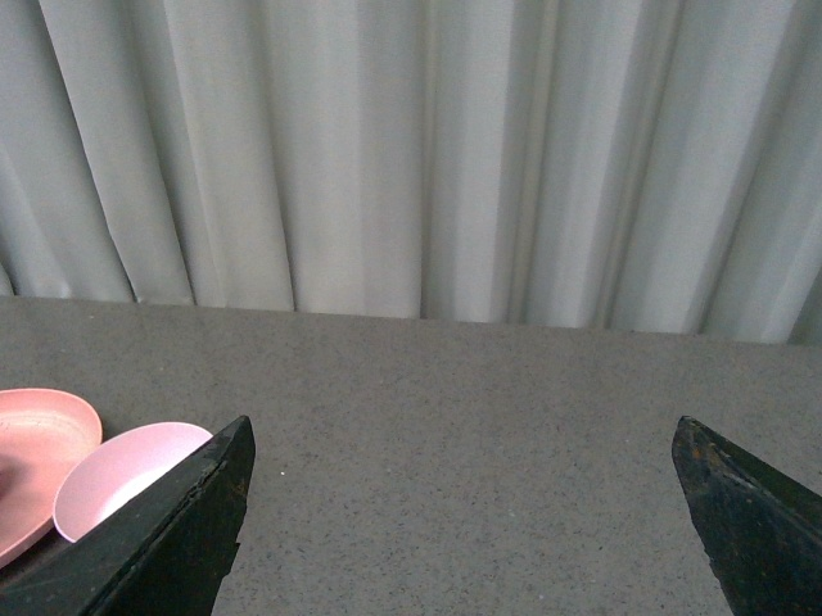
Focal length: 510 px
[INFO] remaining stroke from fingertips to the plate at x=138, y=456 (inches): 9.5
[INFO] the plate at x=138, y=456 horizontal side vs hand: left
